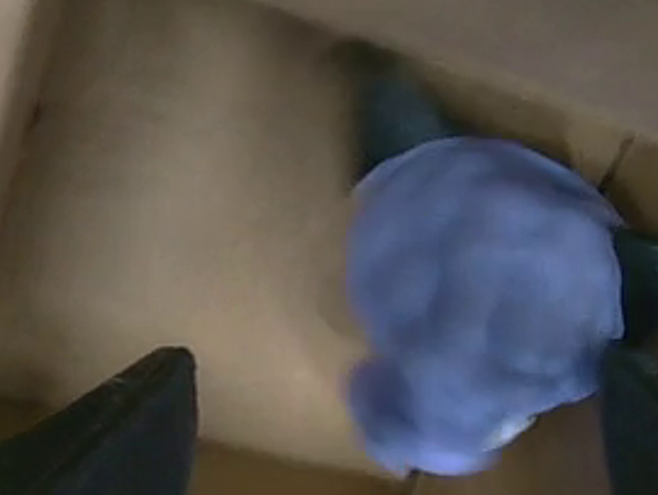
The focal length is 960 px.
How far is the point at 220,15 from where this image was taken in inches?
6.77

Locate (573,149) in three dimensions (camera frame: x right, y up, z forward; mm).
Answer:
(45, 18, 175)

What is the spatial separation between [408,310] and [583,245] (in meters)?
0.028

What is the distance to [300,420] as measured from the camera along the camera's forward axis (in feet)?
0.682

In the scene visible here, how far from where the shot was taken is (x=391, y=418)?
0.146 meters

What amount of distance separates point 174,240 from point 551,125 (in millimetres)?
76

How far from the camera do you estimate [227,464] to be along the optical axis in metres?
0.203

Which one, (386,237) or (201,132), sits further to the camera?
(201,132)

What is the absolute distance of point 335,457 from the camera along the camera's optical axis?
211 millimetres

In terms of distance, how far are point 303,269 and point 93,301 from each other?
0.139 ft

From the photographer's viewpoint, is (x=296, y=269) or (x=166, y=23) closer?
(x=166, y=23)

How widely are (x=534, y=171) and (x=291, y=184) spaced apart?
5.4 centimetres

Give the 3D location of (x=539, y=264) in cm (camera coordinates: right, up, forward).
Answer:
(3.2, -0.3, 14.1)

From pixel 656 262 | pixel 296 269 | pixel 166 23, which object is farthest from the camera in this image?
pixel 296 269

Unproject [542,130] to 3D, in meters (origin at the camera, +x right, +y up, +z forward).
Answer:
(0.040, 0.022, 0.176)

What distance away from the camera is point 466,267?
0.471 ft

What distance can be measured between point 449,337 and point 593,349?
0.021 m

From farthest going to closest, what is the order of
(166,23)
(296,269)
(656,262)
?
(296,269) > (166,23) > (656,262)

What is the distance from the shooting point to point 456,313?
0.468 feet

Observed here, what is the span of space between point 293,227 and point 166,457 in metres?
0.066

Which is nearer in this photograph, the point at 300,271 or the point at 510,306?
the point at 510,306

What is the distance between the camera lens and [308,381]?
204 millimetres

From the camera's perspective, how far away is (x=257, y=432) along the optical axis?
208 mm
